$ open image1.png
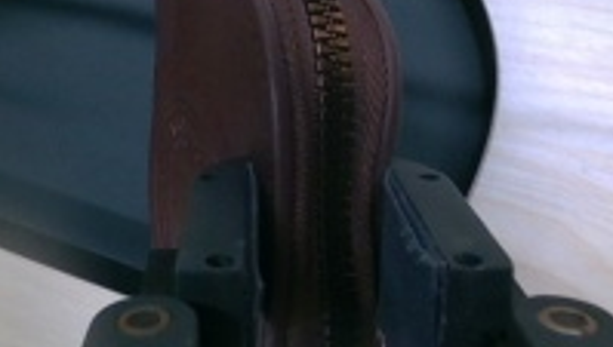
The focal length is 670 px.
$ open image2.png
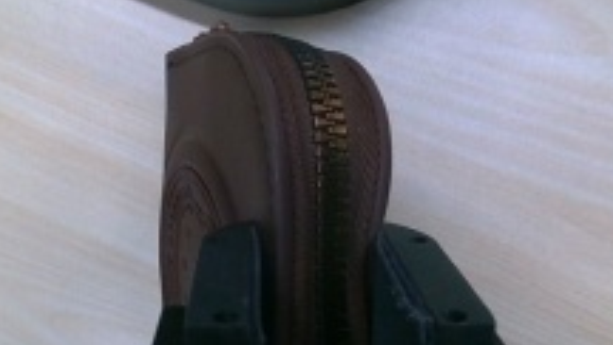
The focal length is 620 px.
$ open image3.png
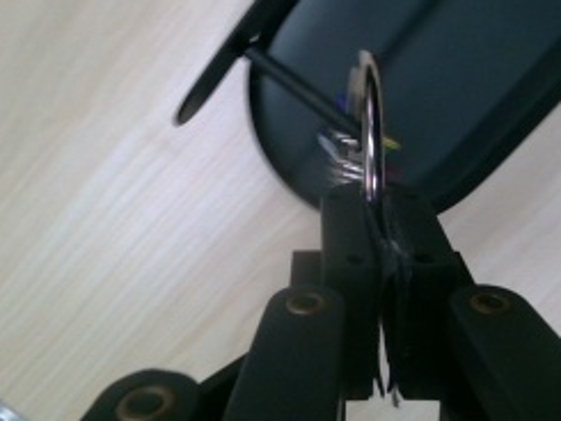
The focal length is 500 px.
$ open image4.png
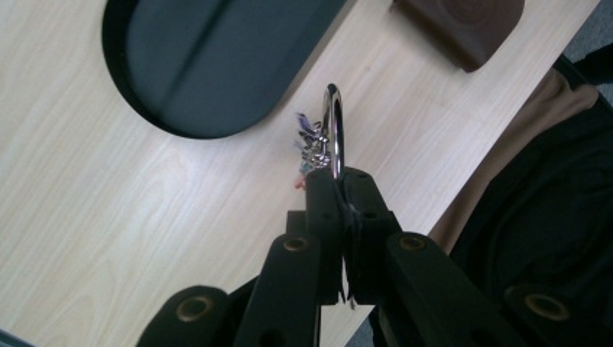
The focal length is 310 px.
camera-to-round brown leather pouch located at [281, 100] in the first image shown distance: 4.1in.
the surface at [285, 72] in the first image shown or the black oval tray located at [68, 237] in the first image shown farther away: The black oval tray located at [68, 237] in the first image shown.
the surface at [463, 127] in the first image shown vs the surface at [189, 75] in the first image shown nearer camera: The surface at [189, 75] in the first image shown.
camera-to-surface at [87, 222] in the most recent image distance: 11.6in.
